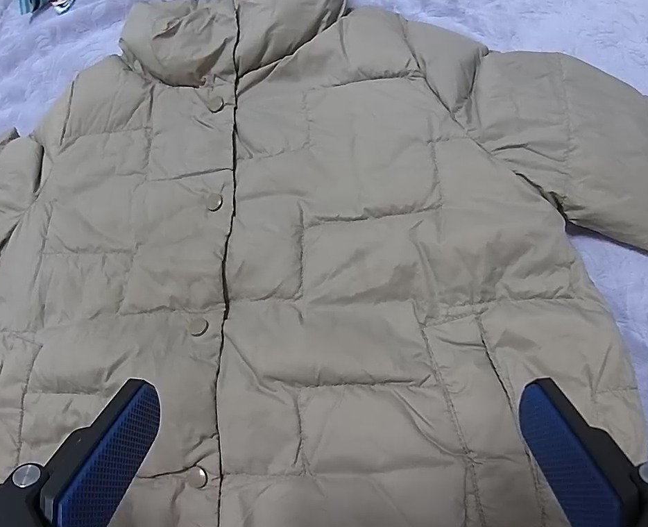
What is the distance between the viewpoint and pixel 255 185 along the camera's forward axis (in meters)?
0.331

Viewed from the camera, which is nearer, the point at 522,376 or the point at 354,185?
the point at 522,376

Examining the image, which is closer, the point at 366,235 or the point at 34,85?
the point at 366,235

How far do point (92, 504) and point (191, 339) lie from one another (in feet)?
0.722

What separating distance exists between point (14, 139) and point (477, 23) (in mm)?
518

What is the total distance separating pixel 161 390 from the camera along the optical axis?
26.3 centimetres

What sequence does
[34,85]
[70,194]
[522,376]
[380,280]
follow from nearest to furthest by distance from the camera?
[522,376] < [380,280] < [70,194] < [34,85]

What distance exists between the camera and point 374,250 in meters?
0.285

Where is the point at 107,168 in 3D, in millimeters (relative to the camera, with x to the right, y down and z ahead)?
(-204, -89, 360)

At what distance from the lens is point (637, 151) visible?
0.267 meters

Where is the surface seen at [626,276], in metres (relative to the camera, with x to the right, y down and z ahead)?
(0.228, 0.010, 0.265)

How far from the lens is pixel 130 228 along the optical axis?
335 millimetres

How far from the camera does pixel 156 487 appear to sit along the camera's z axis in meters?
0.241

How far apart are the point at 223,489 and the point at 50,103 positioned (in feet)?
1.583

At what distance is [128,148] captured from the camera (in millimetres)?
365

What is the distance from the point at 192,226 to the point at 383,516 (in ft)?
0.814

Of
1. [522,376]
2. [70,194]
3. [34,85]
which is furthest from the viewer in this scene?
[34,85]

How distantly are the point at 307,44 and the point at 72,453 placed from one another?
0.363 m

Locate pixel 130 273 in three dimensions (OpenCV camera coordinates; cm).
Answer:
(-15.4, 0.8, 31.8)

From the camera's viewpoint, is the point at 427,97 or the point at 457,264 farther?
the point at 427,97

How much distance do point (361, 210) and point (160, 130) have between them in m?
0.211

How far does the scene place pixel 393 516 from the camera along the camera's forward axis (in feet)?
0.703

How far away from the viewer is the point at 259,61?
358 mm
